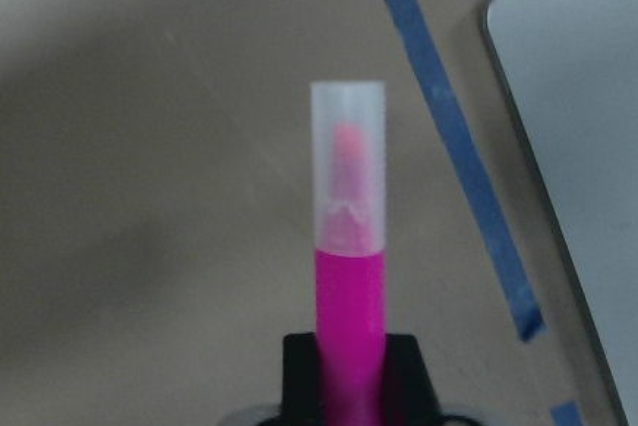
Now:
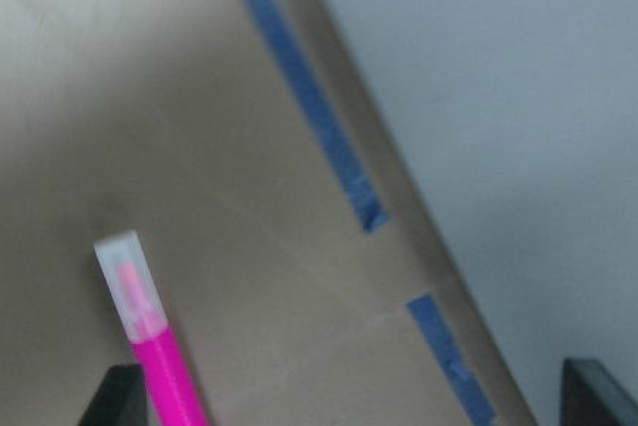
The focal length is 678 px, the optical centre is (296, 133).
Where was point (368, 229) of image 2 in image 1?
[524, 337]
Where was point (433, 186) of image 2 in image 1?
[599, 305]
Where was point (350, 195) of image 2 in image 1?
[512, 303]
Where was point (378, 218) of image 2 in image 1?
[535, 327]
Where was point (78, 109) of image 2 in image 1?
[258, 207]
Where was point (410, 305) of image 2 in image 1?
[554, 410]
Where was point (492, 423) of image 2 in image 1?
out of view
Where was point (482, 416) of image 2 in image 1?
out of view
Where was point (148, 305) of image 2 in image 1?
hidden
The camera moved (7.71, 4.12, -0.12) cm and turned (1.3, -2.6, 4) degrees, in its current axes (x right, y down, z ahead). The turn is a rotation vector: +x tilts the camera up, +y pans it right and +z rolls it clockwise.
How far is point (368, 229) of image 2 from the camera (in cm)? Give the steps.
In image 1: (524, 337)
Lens distortion: small
Without the rotation = (524, 337) rotated by (-1.3, 2.6, -4) degrees = (575, 340)
Parallax in x = 575 - 368 = 207 px
Pixels from centre = 575 - 296 = 279 px
Depth = (focal length · move right - pixels from centre · move ahead) / parallax = (678 · 7.71 - 279 · (-0.12)) / 207 = (5227.38 - (-33.48)) / 207 = 5260.86 / 207 = 25.4 cm
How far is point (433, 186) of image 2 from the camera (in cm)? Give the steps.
In image 1: (599, 305)
Lens distortion: small
Without the rotation = (599, 305) rotated by (-1.3, 2.6, -4) degrees = (651, 302)
Parallax in x = 651 - 433 = 218 px
Pixels from centre = 651 - 296 = 355 px
Depth = (focal length · move right - pixels from centre · move ahead) / parallax = (678 · 7.71 - 355 · (-0.12)) / 218 = (5227.38 - (-42.6)) / 218 = 5269.98 / 218 = 24.2 cm
